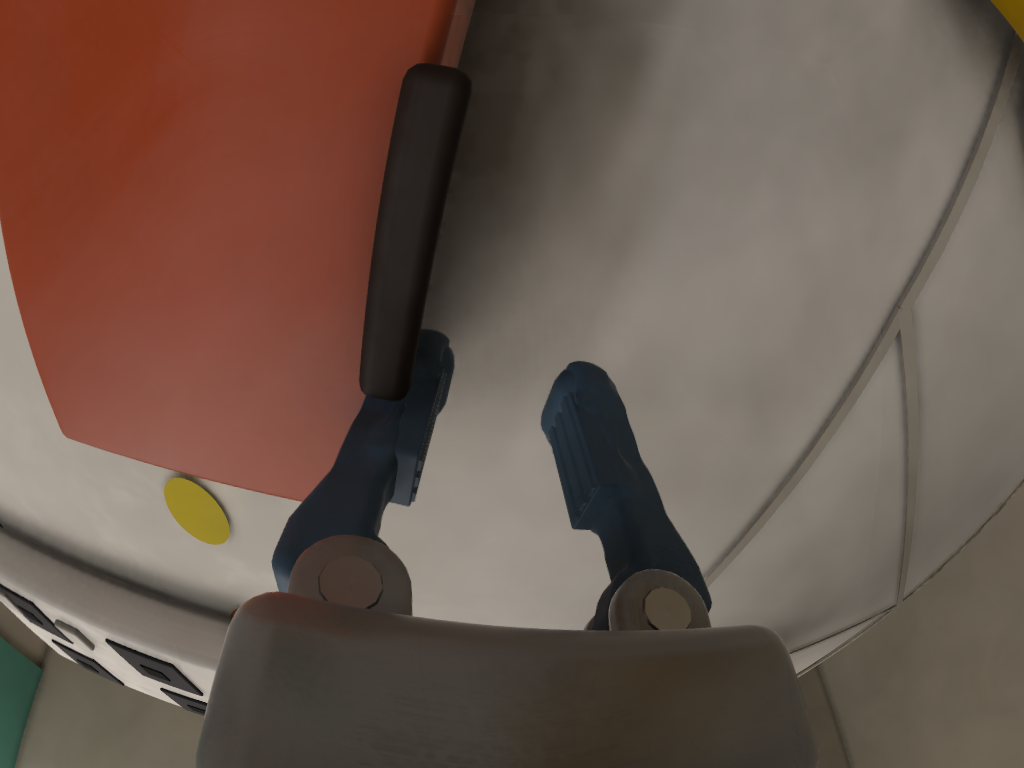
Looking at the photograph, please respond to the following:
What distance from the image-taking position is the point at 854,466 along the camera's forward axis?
21.7cm

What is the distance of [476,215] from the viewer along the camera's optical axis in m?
0.133

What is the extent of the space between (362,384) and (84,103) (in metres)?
0.084

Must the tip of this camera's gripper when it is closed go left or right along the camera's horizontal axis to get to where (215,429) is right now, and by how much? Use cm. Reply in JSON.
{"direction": "left", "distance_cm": 7.1}

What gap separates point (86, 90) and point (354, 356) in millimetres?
82

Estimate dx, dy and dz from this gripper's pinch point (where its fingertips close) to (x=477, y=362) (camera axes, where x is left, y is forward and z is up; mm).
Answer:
(9, 41, 7)

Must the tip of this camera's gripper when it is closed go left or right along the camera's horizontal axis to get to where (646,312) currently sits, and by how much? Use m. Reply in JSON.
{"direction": "right", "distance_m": 0.049}

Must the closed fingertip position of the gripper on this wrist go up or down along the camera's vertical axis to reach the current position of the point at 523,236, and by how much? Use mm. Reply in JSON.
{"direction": "up", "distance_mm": 44}

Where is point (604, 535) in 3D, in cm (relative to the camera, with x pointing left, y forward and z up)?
(-1.9, 9.4, -3.2)

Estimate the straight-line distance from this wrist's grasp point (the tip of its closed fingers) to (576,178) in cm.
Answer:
6.3

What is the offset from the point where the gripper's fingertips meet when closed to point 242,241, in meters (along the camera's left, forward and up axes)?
(0.047, -0.048, 0.026)

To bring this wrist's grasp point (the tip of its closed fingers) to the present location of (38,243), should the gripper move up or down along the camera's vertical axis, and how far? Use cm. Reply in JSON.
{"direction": "up", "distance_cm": 3.3}

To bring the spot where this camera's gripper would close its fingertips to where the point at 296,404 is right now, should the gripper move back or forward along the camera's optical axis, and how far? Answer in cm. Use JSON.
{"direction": "back", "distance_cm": 2.5}

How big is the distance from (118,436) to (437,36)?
131 mm

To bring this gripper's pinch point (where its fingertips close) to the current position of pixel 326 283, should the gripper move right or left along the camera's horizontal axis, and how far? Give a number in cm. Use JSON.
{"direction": "left", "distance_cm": 3.1}

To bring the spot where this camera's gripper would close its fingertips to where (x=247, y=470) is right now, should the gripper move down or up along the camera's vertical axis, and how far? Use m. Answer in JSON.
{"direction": "down", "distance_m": 0.023}

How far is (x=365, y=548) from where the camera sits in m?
0.065

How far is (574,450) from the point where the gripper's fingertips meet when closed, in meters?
0.030

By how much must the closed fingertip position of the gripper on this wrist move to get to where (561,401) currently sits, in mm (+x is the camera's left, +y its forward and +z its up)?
(-15, -7, -5)

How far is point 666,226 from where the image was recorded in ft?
0.447
